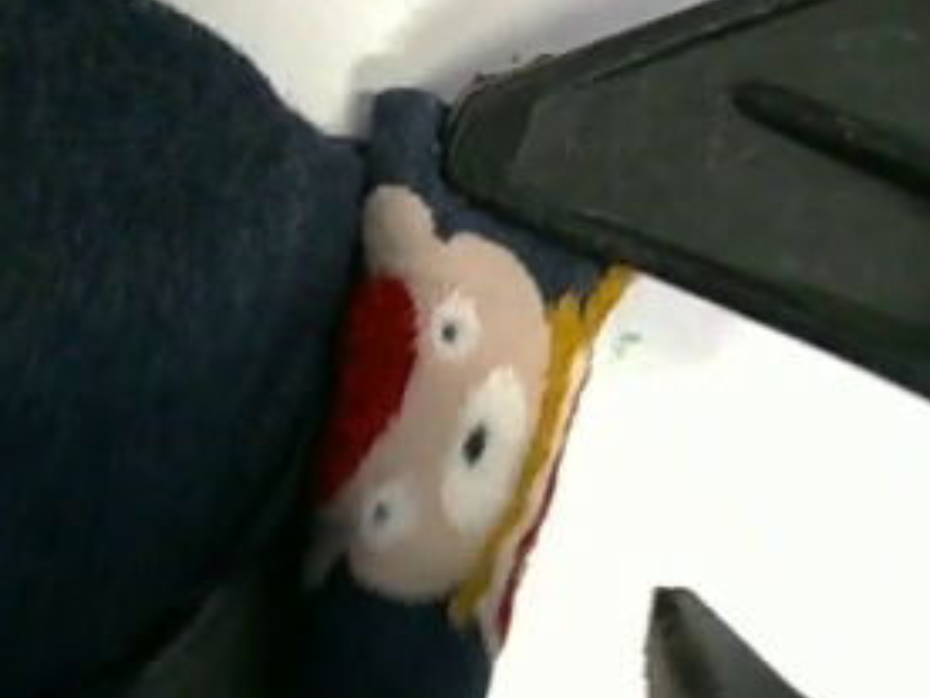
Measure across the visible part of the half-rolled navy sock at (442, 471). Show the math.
Actual size ≈ 2.8 cm
Edges: (320, 452), (550, 488)
Size in the image = √((550 − 320)² + (488 − 452)²) = 233 px
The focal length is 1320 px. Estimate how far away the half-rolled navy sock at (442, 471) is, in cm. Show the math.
Depth = focal length × actual size ÷ size in the image = 1320 × 2.8 ÷ 233 = 15.9 cm
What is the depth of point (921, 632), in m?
0.386
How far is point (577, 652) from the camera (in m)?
0.235
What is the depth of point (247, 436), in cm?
14.6
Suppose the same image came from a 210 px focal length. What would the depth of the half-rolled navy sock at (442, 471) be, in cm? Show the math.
Depth = focal length × actual size ÷ size in the image = 210 × 2.8 ÷ 233 = 2.5 cm
